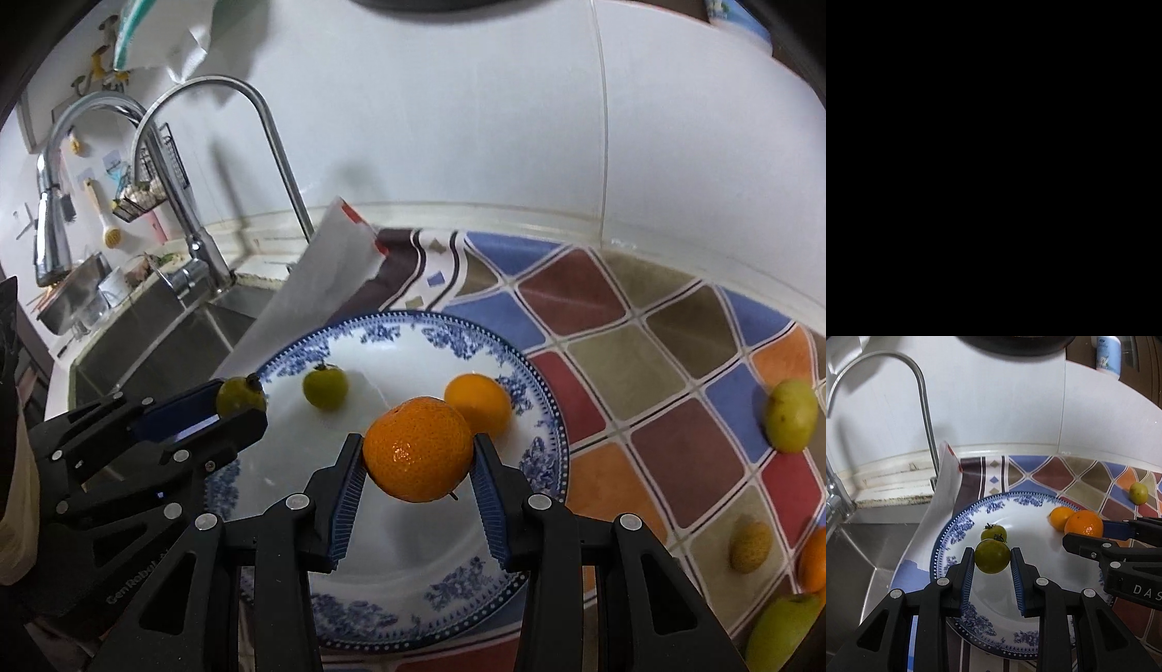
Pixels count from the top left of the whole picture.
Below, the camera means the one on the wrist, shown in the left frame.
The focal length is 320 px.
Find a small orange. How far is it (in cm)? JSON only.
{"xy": [480, 402], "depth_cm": 15.2}
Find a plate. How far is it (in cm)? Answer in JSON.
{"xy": [536, 438], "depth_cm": 14.9}
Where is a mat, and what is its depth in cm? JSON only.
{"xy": [620, 320], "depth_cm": 20.4}
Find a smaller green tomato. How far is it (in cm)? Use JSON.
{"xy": [324, 386], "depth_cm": 18.5}
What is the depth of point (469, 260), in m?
0.258
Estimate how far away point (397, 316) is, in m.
0.234
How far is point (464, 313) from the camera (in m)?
0.240
